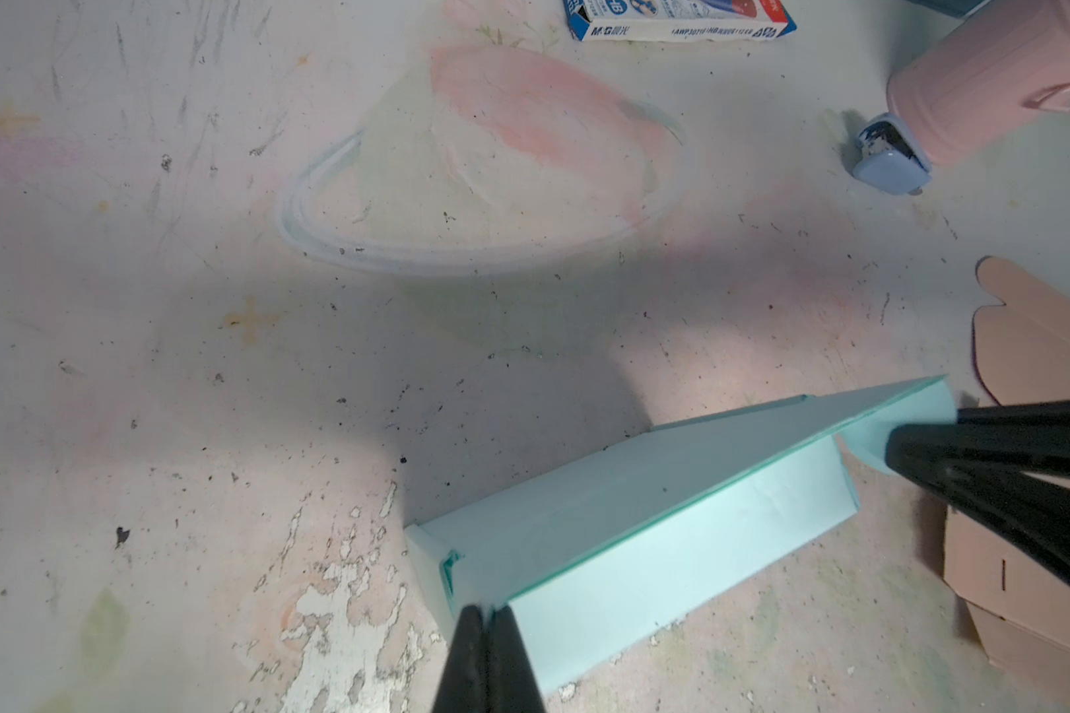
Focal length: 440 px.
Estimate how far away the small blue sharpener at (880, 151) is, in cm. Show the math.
Actual span: about 6.0 cm
Endpoints: (865, 126), (907, 193)
Span in the image = sqrt((907 - 865)^2 + (193 - 126)^2) = 79 px
Distance = focal length * actual span / span in the image = 440 * 6.0 / 79 = 33.4 cm
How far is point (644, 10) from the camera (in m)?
0.310
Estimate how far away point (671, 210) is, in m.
0.303
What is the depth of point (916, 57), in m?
0.417
